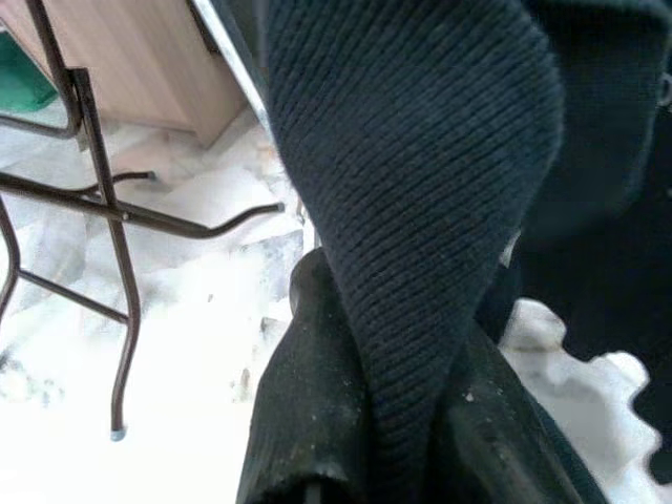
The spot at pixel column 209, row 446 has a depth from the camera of 77.0cm.
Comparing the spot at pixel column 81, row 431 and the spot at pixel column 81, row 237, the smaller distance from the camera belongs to the spot at pixel column 81, row 431.
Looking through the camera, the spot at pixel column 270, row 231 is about 105.4cm away.
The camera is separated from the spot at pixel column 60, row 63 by 58.7cm.
